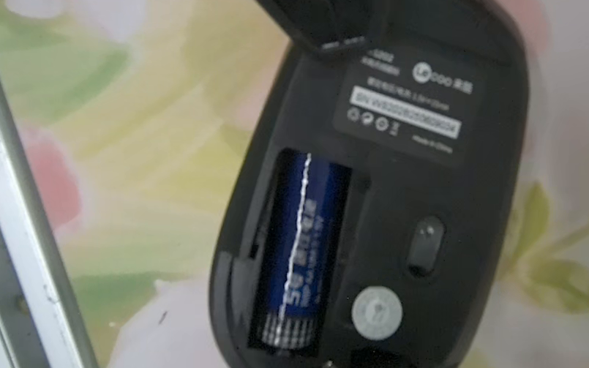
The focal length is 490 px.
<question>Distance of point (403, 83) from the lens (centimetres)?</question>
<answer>Approximately 9.6 centimetres</answer>
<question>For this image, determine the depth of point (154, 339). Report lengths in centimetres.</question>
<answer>Approximately 15.0 centimetres</answer>
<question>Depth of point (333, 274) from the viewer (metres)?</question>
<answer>Approximately 0.106 metres</answer>
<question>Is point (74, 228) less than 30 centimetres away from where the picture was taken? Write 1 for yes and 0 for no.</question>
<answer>1</answer>
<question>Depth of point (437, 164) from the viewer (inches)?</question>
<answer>Approximately 3.8 inches</answer>
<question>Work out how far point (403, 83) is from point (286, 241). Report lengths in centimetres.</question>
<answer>Approximately 3.9 centimetres</answer>
